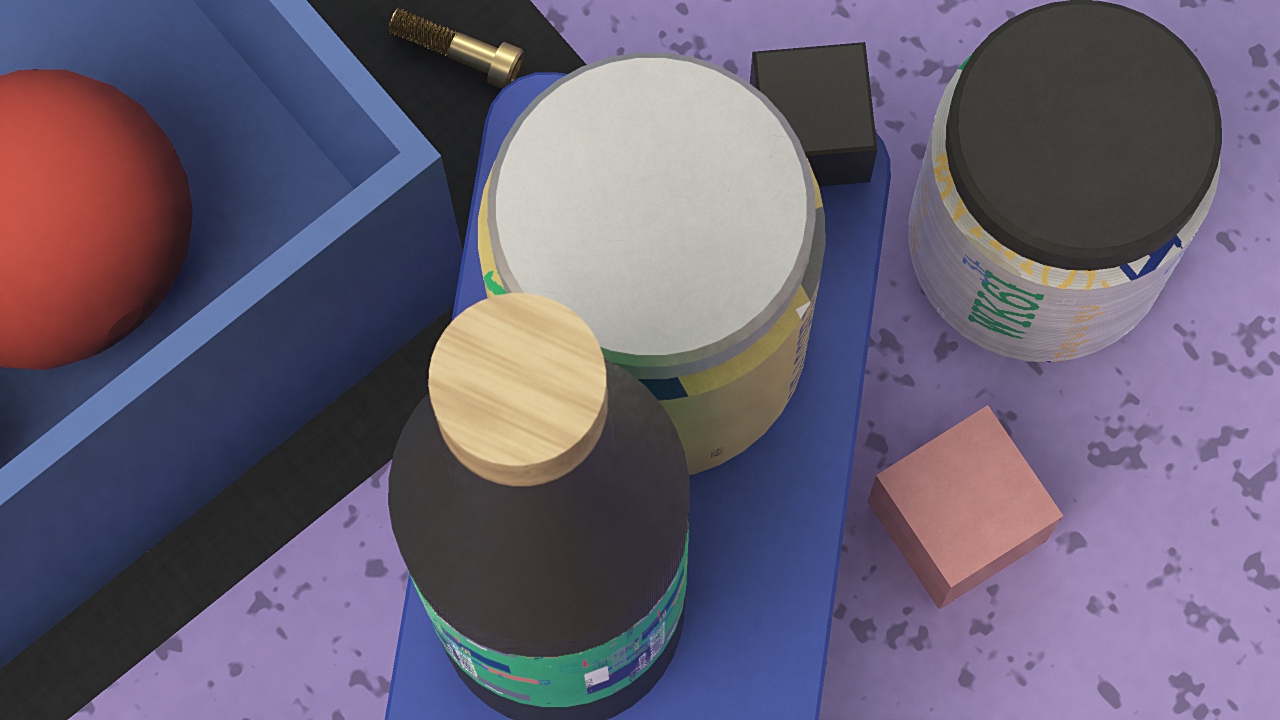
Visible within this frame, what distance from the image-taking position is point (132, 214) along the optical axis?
0.770 meters

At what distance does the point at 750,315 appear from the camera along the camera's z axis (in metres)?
0.641

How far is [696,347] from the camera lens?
25.16 inches

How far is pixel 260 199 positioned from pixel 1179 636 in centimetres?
27.8

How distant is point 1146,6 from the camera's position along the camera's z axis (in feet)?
2.808

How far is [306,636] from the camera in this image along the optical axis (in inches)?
32.03

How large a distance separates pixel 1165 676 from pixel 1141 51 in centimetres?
17.3

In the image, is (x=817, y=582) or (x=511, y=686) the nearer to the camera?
(x=511, y=686)

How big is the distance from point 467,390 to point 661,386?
148 millimetres

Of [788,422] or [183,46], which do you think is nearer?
[788,422]

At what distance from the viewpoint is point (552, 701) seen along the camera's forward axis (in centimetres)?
68.1

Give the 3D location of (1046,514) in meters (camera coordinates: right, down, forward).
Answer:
(0.105, 0.040, 0.785)

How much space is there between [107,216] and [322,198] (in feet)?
0.290

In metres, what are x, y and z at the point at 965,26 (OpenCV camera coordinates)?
(0.092, -0.094, 0.855)

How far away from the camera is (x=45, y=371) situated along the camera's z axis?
829mm

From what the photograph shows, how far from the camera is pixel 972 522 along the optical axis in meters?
0.784

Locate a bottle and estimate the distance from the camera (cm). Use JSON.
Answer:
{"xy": [543, 514], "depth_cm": 54.8}

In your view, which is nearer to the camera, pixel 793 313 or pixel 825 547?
pixel 793 313
